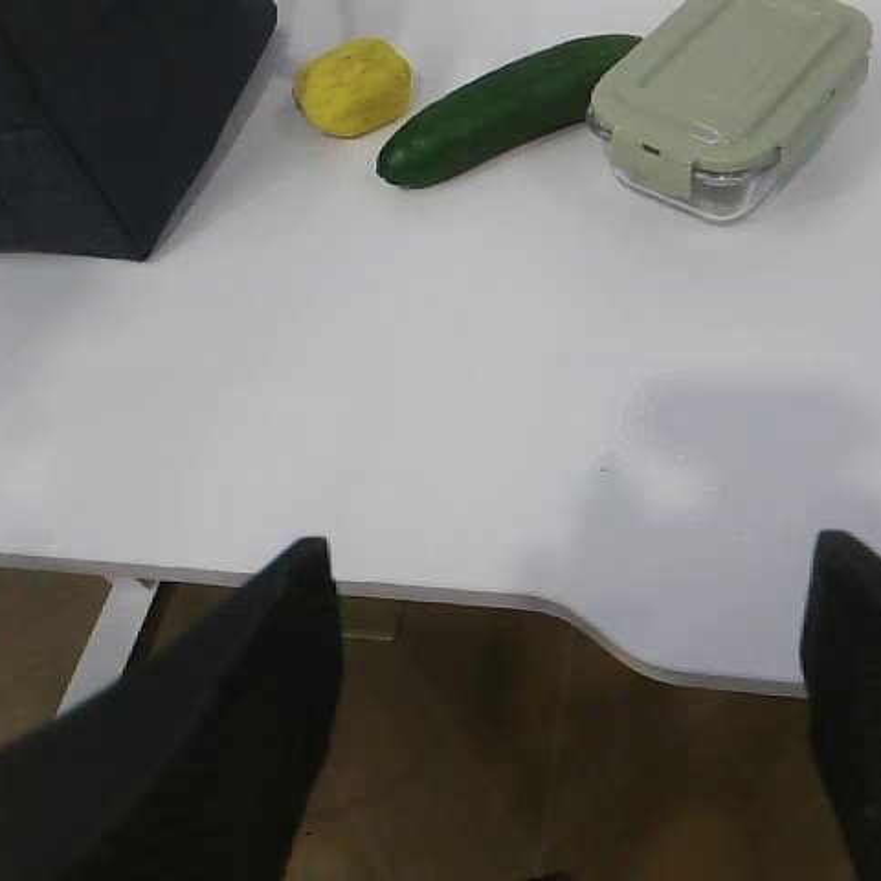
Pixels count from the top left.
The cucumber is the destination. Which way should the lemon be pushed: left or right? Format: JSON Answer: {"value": "right"}
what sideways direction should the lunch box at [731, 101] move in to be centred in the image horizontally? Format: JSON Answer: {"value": "left"}
